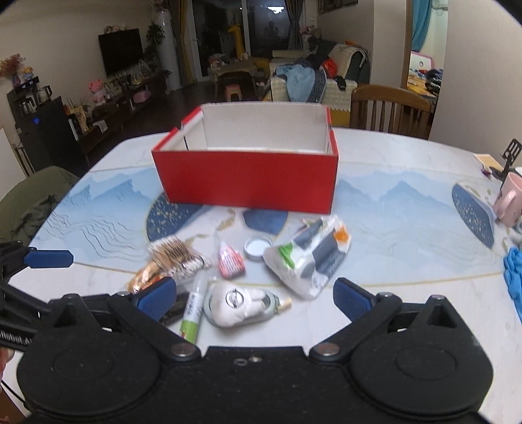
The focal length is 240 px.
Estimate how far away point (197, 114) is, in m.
0.47
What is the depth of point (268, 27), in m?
3.47
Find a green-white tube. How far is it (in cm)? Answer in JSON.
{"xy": [192, 313], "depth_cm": 24.6}
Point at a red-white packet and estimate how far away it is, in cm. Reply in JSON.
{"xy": [230, 261], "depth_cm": 29.5}
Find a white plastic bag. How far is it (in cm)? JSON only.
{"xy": [307, 258], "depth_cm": 26.5}
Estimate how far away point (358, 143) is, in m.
0.53
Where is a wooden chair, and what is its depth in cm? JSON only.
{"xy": [388, 108], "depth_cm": 102.0}
